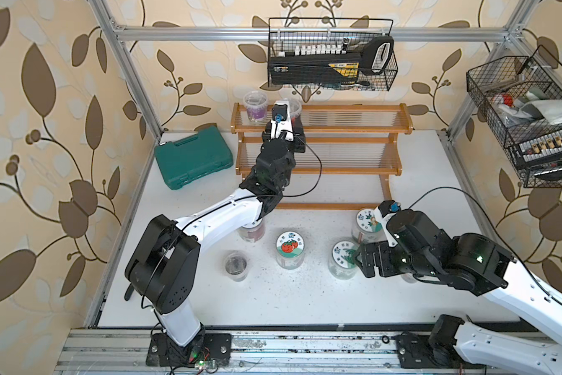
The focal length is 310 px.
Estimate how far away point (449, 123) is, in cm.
123.8
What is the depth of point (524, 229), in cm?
88.4
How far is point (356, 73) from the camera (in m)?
0.851
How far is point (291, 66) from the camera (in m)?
0.842
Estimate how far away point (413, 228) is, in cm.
50.2
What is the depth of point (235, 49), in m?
0.991
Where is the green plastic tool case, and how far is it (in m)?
(193, 158), 1.115 m
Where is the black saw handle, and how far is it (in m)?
(373, 44), 0.840 m
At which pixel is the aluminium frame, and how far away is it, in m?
(116, 37), 0.937 m
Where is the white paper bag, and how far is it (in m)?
(555, 111), 0.649 m
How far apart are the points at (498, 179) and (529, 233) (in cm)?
19.3
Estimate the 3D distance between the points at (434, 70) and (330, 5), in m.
0.434
